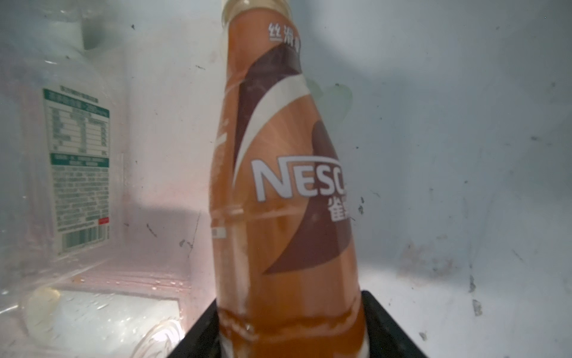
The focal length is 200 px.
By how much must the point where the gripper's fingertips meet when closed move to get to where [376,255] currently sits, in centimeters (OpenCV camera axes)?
(5.1, -1.4, 2.3)

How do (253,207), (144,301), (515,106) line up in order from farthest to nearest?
(144,301) > (515,106) > (253,207)

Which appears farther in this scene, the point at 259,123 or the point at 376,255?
the point at 376,255

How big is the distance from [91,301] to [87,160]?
0.322 ft

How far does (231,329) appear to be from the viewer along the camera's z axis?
0.063 m

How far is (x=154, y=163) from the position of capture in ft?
0.421

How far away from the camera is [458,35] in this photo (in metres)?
0.108

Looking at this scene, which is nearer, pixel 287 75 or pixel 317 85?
pixel 287 75

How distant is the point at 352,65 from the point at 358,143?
4.1cm

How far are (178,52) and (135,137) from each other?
0.186 ft

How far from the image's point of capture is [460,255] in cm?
11.3

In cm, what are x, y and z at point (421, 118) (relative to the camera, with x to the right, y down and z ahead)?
(7.3, -3.6, 11.2)

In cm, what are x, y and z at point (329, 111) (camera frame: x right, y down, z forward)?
(2.2, -4.1, 11.7)

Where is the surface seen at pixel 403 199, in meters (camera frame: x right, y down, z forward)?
(0.064, 0.006, 0.115)

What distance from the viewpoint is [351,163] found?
117 millimetres

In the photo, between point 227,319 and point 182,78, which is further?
point 182,78

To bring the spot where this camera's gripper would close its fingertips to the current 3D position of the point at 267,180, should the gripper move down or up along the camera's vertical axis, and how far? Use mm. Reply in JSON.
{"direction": "up", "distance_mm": 52}

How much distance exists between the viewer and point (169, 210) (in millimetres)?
129

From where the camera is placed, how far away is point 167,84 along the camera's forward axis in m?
0.125

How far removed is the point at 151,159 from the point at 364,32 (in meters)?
0.146

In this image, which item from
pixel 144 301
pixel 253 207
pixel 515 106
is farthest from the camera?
pixel 144 301

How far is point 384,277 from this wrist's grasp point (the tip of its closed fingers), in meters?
0.060

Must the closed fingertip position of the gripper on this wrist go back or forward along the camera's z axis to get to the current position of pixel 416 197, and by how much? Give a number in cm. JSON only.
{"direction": "forward", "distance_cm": 2.0}

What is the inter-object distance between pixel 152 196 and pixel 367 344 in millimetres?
138

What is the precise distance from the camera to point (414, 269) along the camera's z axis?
0.116 m

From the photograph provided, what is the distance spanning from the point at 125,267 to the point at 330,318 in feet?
0.471

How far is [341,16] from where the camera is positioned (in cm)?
11.4
